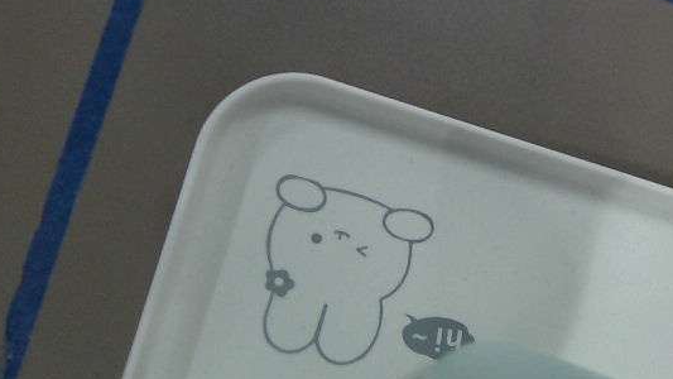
distance from camera to the small dark speech bubble near <433, 337>: 21cm
